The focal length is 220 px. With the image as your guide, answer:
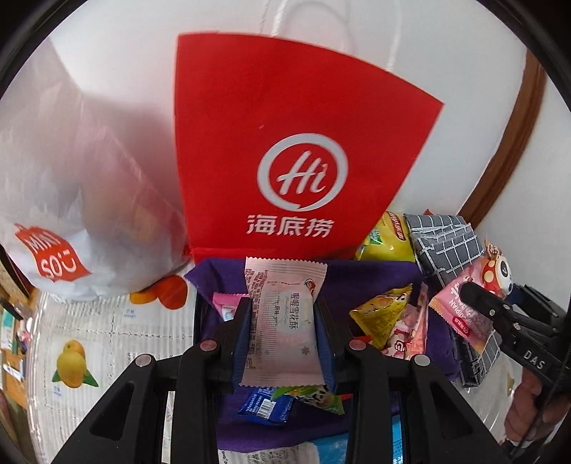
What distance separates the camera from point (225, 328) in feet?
0.29

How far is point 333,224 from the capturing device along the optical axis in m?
0.24

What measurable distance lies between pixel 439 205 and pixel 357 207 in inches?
15.17

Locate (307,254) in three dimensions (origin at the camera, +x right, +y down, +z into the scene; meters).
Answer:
(0.033, 0.008, 0.275)

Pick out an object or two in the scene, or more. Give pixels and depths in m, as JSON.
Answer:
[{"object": "pink wrapper", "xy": [281, 321], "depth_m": 0.104}, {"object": "purple bin", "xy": [375, 275], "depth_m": 0.304}]

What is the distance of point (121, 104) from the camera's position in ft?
0.54

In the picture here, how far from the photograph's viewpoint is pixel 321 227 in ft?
0.79

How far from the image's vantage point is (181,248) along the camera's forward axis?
0.27 metres

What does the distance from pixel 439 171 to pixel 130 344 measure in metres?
0.60

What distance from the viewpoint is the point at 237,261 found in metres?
0.26

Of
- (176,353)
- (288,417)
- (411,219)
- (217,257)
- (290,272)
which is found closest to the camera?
(290,272)

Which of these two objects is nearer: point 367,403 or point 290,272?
point 367,403

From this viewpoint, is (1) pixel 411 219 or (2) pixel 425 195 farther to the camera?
(2) pixel 425 195

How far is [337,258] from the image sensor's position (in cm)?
29.2

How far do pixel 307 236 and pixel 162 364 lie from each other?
208mm

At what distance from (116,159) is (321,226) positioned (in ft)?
0.74

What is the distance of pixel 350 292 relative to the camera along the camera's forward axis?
29.1 centimetres

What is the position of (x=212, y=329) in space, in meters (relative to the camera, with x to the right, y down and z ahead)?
(-0.070, 0.083, 0.204)
